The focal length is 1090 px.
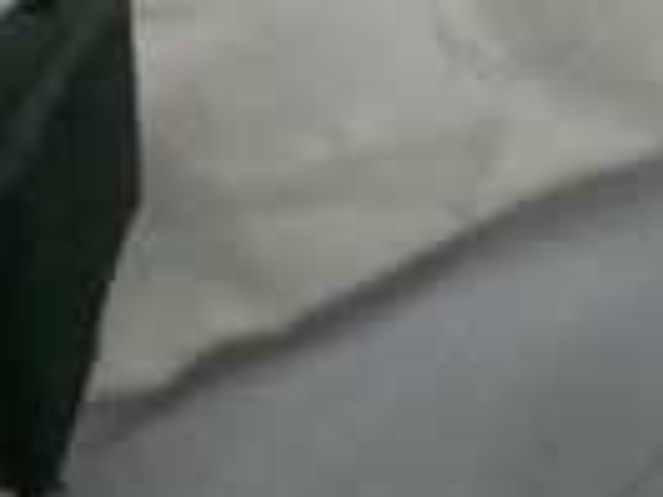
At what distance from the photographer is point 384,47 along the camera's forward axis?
0.131m

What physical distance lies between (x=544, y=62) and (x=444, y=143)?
17 millimetres

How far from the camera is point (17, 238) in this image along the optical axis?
0.077 m

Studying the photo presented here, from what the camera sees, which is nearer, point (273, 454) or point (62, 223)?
point (62, 223)

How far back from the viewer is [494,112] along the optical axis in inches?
5.13

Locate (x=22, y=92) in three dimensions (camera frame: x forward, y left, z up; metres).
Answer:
(0.084, 0.024, 0.012)

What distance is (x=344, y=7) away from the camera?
13.2 centimetres

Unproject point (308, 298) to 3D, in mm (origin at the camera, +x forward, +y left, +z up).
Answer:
(124, 2, -5)

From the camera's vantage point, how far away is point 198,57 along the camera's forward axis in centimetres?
12.9

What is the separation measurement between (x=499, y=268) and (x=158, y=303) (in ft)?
0.128

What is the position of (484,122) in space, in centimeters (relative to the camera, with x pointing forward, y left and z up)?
(13.0, -1.9, 1.5)

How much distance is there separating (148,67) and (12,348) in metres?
0.055

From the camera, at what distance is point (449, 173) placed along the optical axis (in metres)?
0.128

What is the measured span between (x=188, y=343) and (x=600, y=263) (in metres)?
0.049

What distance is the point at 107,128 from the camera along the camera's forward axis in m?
0.100

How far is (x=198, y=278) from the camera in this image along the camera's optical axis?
12.3 cm

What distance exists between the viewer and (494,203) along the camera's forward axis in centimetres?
12.8

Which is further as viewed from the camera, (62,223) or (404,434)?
(404,434)

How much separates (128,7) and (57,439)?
0.042 meters

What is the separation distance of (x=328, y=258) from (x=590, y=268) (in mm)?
31
